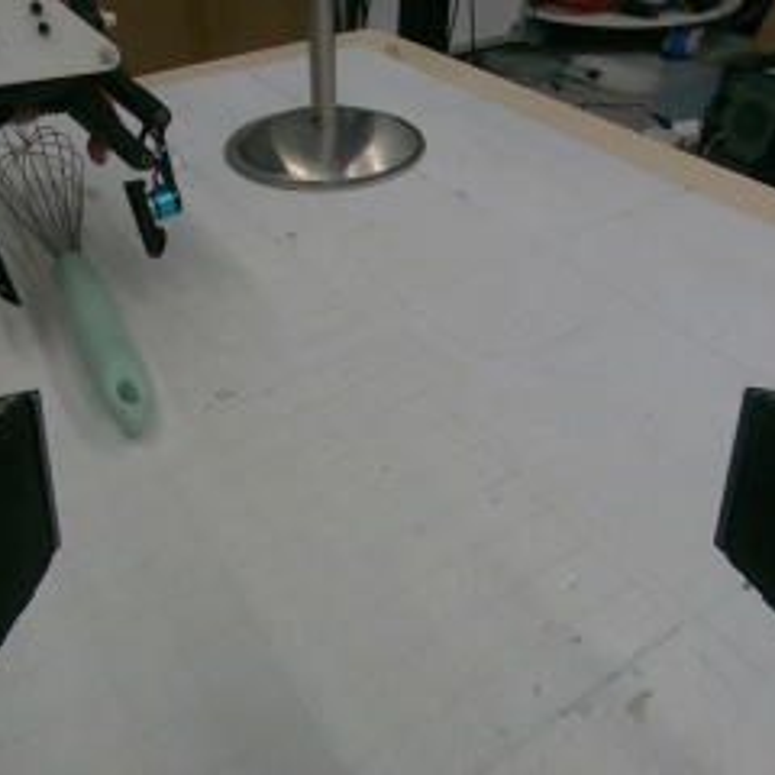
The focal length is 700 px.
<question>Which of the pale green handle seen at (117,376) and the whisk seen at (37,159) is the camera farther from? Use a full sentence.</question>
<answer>For the pale green handle seen at (117,376) versus the whisk seen at (37,159), the deeper object is the whisk.</answer>
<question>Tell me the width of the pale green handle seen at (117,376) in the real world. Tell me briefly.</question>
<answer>The pale green handle seen at (117,376) measures 2.5 centimetres across.</answer>
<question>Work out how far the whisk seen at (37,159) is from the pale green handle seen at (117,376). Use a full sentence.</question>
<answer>Going straight from the whisk seen at (37,159) to the pale green handle seen at (117,376) covers 29.9 centimetres.</answer>
